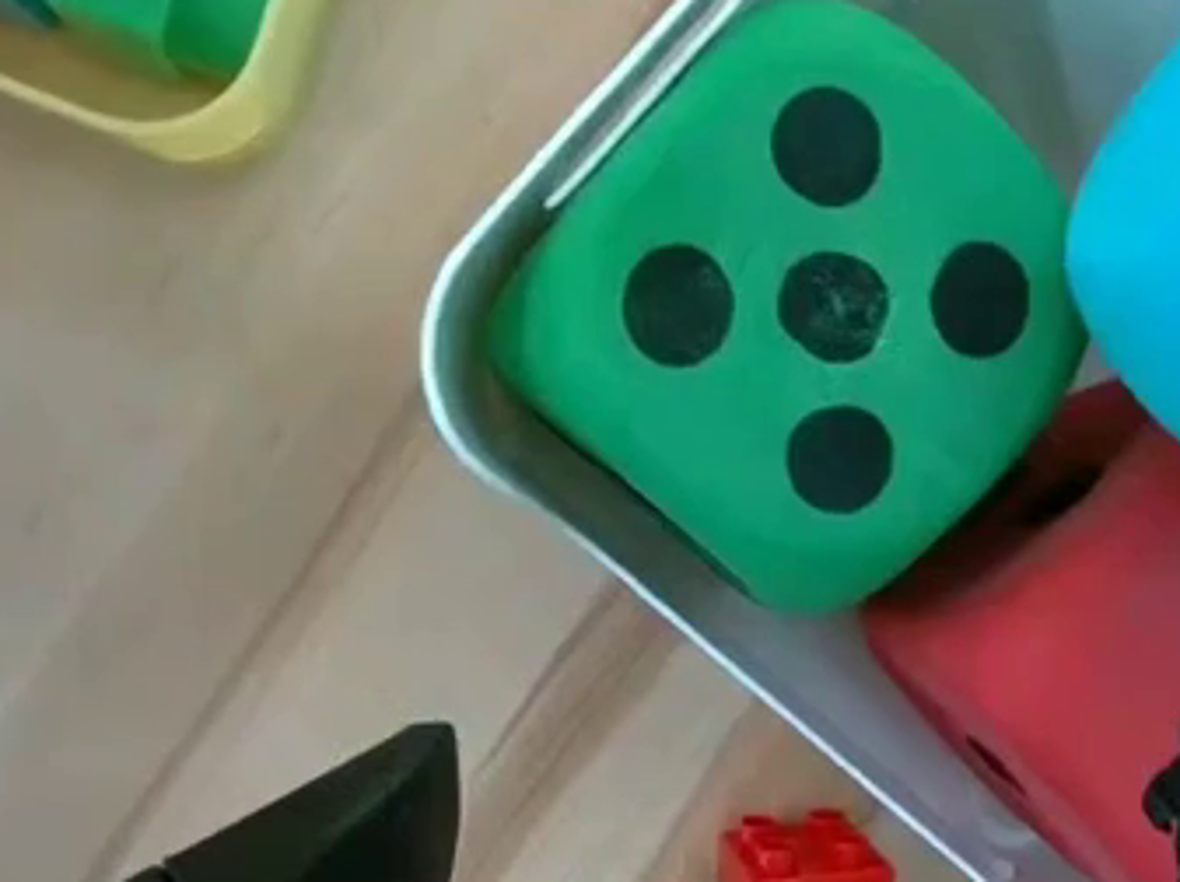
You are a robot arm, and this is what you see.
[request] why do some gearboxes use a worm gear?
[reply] A worm gear gives a large speed reduction in a compact space and often resists being back-driven.
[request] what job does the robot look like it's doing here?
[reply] It seems to be sorting or picking up toys around a bin on a table.
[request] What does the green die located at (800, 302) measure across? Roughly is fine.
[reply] Roughly 77 mm
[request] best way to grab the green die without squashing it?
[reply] Grip opposite sides gently
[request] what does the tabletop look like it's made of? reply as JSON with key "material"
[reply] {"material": "wood"}
